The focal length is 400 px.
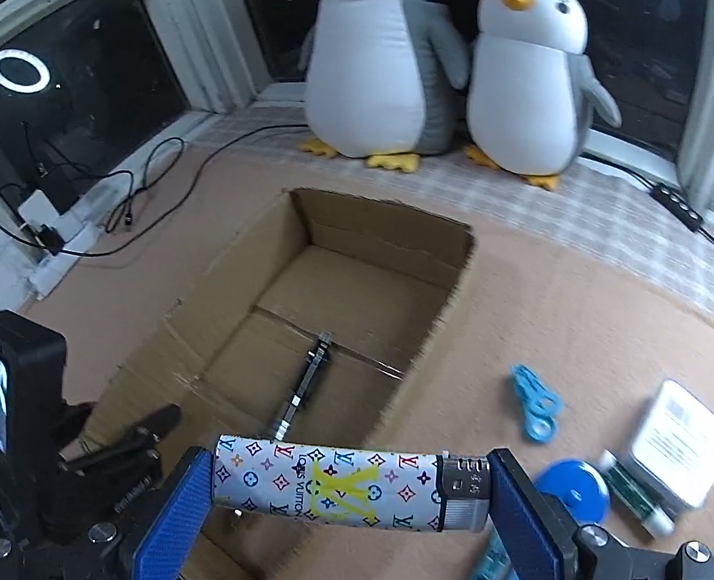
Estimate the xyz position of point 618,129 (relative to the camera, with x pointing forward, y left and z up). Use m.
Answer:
(0.375, -0.309, 0.203)

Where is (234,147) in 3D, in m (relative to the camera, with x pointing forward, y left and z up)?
(0.541, 0.177, 0.213)

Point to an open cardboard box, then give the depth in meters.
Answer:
(190, 336), 0.278 meters

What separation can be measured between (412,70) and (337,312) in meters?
0.258

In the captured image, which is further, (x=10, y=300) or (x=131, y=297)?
(x=10, y=300)

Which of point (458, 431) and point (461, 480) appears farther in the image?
point (458, 431)

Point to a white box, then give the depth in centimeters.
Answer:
(681, 443), 17.1 centimeters

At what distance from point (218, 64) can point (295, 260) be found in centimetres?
47.2

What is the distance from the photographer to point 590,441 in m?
0.210

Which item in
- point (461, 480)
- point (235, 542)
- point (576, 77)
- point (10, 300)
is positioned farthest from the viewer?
point (10, 300)

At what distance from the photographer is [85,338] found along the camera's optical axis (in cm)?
35.6

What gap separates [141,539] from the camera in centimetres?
6.2

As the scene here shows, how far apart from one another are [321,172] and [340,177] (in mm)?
28

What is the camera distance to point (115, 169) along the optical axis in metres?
0.554

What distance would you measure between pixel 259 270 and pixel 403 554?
0.782ft

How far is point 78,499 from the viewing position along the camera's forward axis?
14.0 cm

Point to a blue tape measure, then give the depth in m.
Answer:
[578, 488], 0.182 m

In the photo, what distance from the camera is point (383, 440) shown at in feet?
0.652

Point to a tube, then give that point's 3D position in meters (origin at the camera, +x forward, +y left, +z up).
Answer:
(639, 495), at (0.168, -0.169, -0.113)

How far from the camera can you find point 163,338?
25.8cm

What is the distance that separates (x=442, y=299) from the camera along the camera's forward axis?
291 mm

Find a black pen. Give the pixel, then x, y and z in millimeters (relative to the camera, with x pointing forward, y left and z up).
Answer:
(303, 391), at (259, 36, -68)
